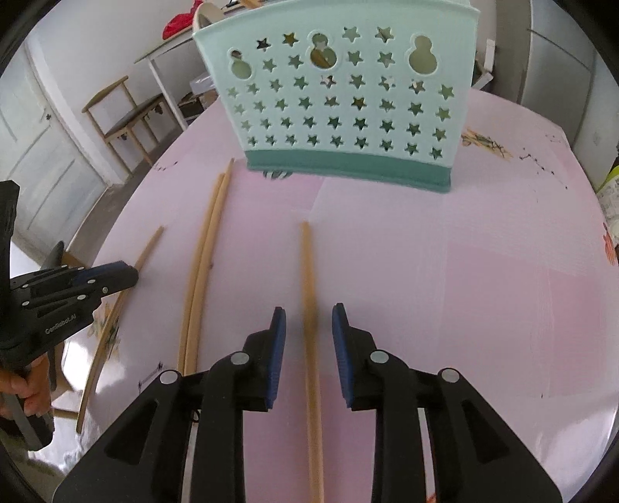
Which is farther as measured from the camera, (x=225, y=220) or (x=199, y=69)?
(x=199, y=69)

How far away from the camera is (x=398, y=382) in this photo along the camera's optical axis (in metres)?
0.065

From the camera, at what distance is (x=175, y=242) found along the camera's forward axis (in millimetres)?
184

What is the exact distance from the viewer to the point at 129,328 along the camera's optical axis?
0.148 metres

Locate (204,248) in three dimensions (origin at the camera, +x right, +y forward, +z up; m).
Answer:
(-0.076, 0.168, 0.005)

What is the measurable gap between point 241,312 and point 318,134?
136mm

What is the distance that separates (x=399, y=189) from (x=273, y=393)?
6.38 inches

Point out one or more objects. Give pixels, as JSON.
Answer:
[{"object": "wooden chair", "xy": [124, 112]}]

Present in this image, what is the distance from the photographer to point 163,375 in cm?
6.5

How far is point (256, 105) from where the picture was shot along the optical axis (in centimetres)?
15.1

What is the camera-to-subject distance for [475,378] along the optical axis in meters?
0.094

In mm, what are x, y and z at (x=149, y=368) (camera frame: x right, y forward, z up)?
(-112, 129, -80)

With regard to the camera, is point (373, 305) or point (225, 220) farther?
point (225, 220)

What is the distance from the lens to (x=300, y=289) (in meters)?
0.142

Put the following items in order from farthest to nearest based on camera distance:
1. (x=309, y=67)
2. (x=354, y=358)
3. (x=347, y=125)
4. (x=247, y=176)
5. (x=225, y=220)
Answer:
(x=247, y=176), (x=225, y=220), (x=347, y=125), (x=309, y=67), (x=354, y=358)

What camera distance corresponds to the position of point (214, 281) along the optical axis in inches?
6.16

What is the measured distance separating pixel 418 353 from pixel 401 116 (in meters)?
0.143

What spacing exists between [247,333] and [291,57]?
172 millimetres
